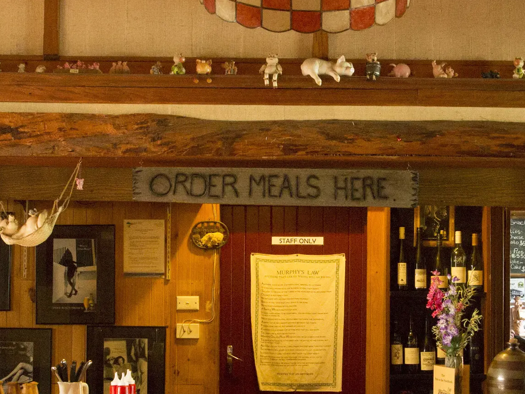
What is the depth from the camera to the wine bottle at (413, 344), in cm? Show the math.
Edge pixels: (412, 317), (412, 372)
True size parallel to the image plane ≈ 39.4 cm
Apparent size = 372 - 317 = 55 px
Focal length ≈ 750 px
Distance from the camera = focal length * true size / apparent size = 750 * 39.4 / 55 = 537.3 cm
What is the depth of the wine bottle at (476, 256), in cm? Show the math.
Edge pixels: (475, 233), (475, 286)
True size parallel to the image plane ≈ 36.2 cm
Apparent size = 286 - 233 = 53 px
Distance from the camera = focal length * true size / apparent size = 750 * 36.2 / 53 = 512.3 cm
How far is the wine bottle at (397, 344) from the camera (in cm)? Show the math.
Edge pixels: (396, 324), (396, 372)
True size parallel to the image plane ≈ 33.8 cm
Apparent size = 372 - 324 = 48 px
Distance from the camera = focal length * true size / apparent size = 750 * 33.8 / 48 = 528.1 cm
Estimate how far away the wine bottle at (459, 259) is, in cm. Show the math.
Edge pixels: (458, 230), (458, 282)
True size parallel to the image plane ≈ 34.9 cm
Apparent size = 282 - 230 = 52 px
Distance from the camera = focal length * true size / apparent size = 750 * 34.9 / 52 = 503.4 cm
